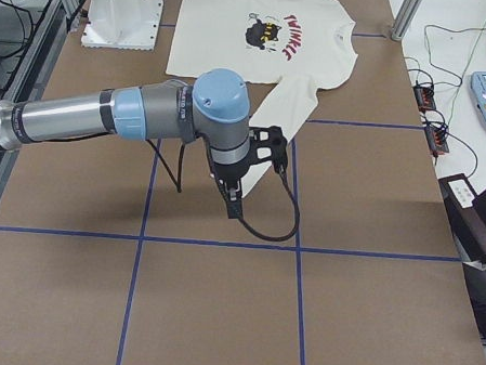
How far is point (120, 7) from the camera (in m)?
1.35
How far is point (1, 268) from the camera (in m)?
0.98
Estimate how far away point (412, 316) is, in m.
0.92
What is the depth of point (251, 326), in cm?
90.8
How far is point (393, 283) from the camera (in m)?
0.96
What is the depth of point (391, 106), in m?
1.27
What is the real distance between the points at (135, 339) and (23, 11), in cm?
236.8
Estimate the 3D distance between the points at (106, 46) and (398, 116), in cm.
100.3
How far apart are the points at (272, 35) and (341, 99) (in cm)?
35.5
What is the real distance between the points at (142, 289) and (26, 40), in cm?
199.8
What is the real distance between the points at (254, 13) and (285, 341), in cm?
110.2
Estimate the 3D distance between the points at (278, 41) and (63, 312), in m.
1.06
